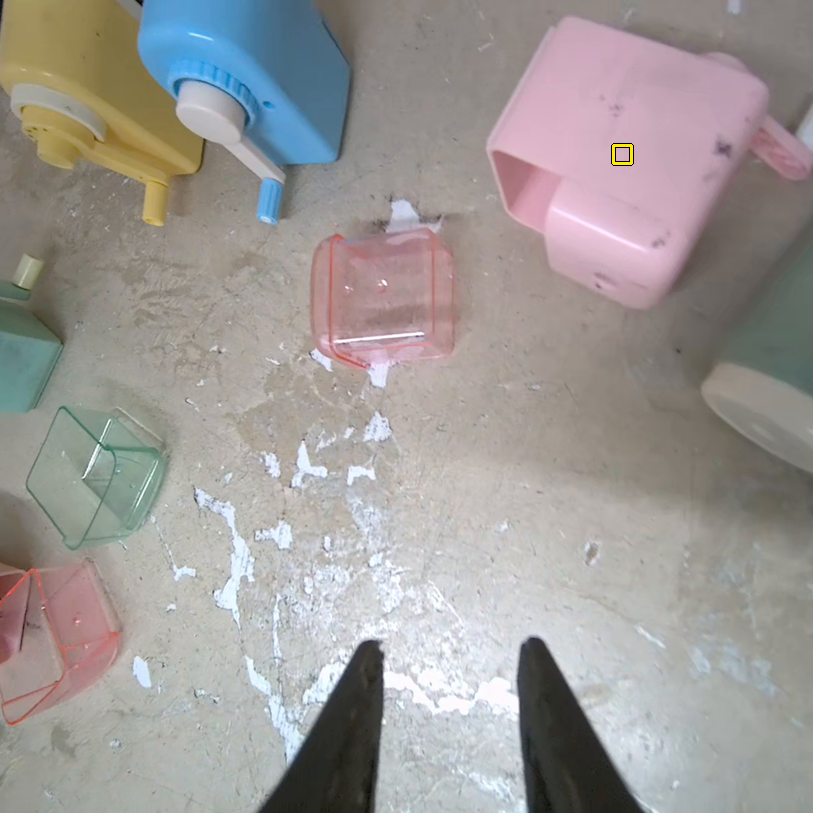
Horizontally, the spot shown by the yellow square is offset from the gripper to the right.
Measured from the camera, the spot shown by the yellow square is 14.7 centimeters away.
